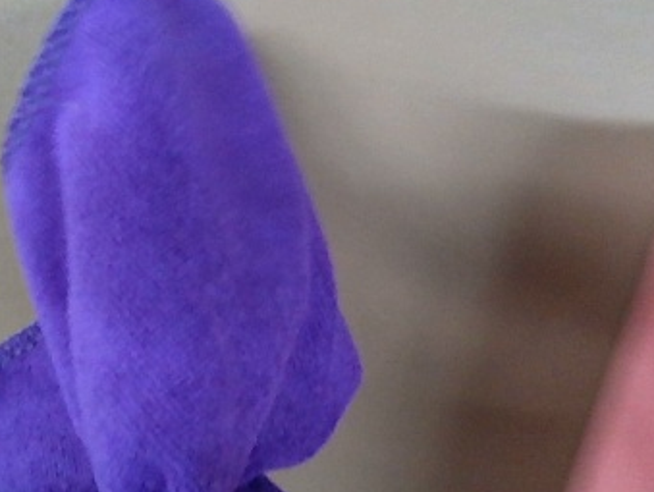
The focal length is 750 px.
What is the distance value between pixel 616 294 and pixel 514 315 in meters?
0.04

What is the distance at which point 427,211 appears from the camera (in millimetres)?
267

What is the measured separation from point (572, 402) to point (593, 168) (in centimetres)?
8.8

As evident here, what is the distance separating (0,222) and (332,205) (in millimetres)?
117

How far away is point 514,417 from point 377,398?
52 millimetres

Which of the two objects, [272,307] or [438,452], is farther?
[438,452]

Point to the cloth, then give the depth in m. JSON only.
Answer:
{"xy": [166, 325], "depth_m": 0.123}

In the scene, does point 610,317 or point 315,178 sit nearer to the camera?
point 315,178

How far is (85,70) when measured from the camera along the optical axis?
0.510 feet

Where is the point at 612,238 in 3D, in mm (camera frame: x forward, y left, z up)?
(277, -98, 3)

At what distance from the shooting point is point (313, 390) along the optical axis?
15.6cm

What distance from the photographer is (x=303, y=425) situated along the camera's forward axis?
15.5 centimetres

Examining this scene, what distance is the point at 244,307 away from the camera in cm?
13.6

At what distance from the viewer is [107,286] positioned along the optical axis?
125mm

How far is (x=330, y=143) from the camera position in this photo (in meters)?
0.26

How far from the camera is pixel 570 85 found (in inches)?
10.26

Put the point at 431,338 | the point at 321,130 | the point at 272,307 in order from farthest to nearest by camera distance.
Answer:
the point at 431,338, the point at 321,130, the point at 272,307

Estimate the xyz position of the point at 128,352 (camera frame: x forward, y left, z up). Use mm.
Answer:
(120, 33, -18)
